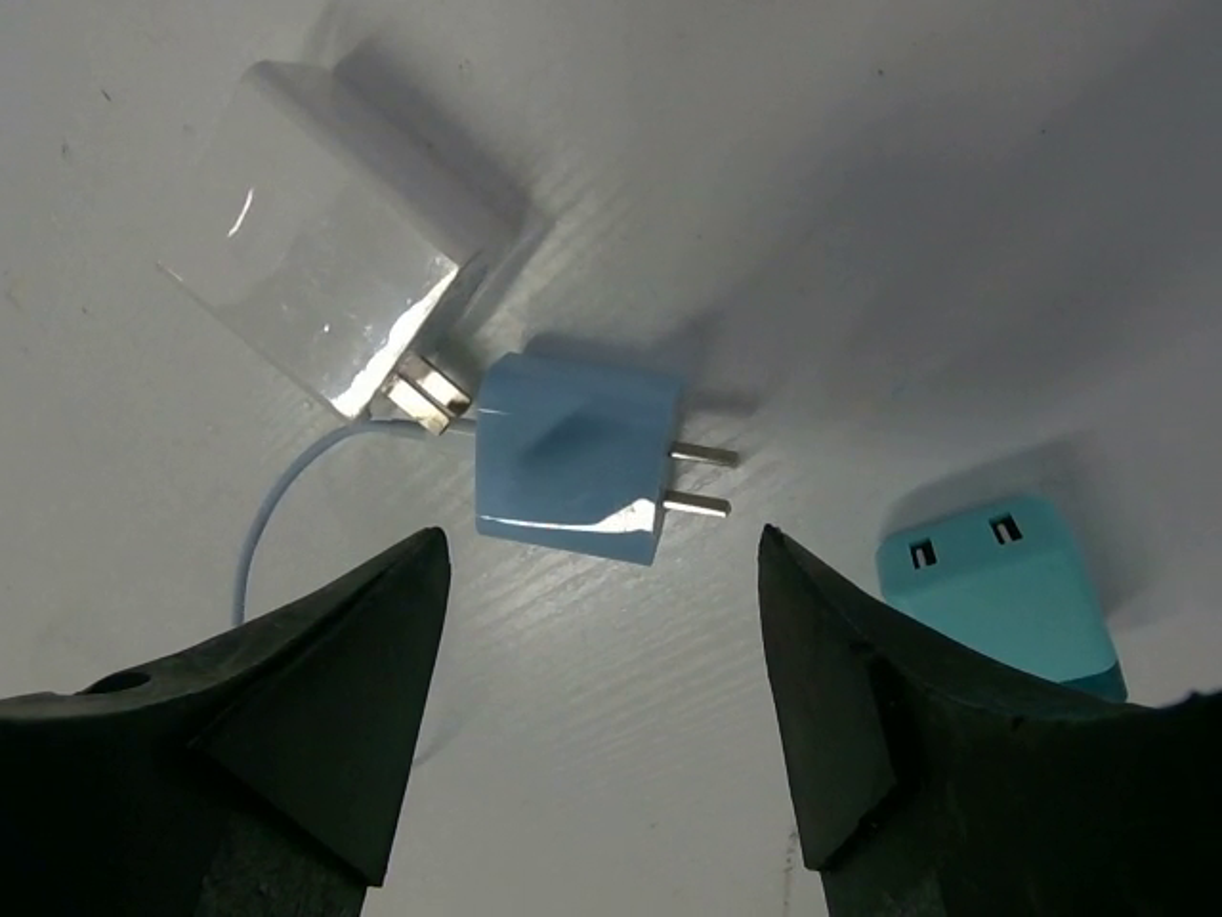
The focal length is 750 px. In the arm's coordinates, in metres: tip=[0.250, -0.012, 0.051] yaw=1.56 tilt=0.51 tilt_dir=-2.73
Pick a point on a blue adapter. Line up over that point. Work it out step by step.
Blue adapter: at (575, 438)
Going straight down, the gripper lands at: (621, 505)
Error right in the picture ≈ -0.010 m
Error up in the picture ≈ 0.015 m
Picture right, in the arm's axes = (cos(yaw), sin(yaw)) = (cos(1.56), sin(1.56)) = (0.011, 1.000)
Picture up, in the arm's axes = (-sin(yaw), cos(yaw)) = (-1.000, 0.011)
Move = error right · picture right + error up · picture up = -0.010 · (0.011, 1.000) + 0.015 · (-1.000, 0.011) = (-0.015, -0.010) m
New position = tip + move = (0.250, -0.012) + (-0.015, -0.010) = (0.235, -0.022) m
Length of the move = √((-0.015)² + (-0.010)²) = 0.018 m
Already lined up (within 0.02 m)? 0.018 < 0.02, so yes
